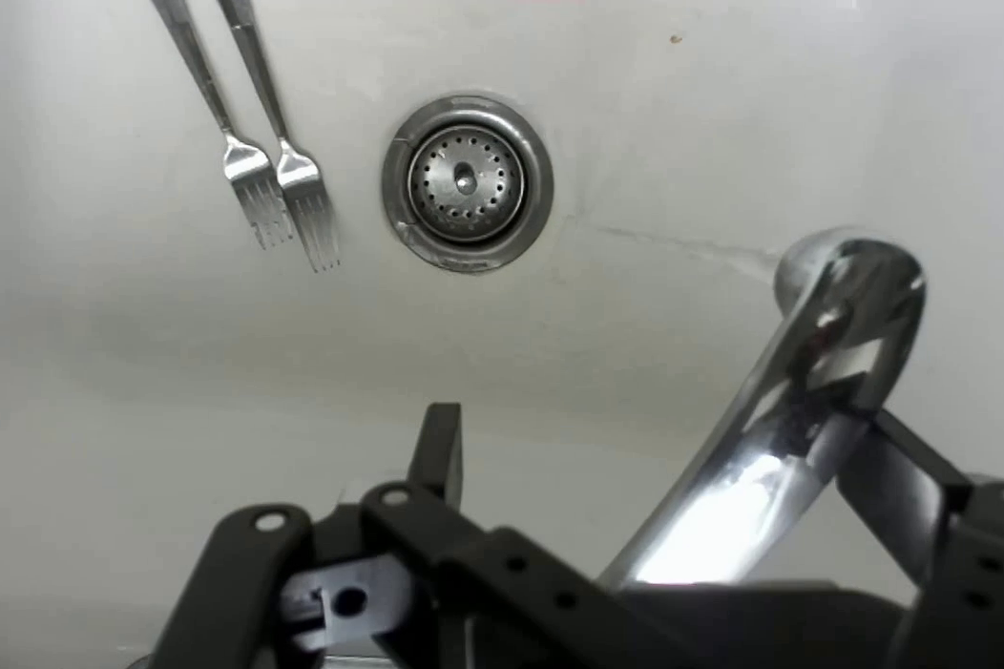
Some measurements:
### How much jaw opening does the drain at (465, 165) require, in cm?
11.2 centimetres

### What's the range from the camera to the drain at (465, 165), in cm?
46.4 centimetres

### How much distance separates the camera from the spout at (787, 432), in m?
0.144 metres

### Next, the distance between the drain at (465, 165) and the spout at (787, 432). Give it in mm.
361 millimetres

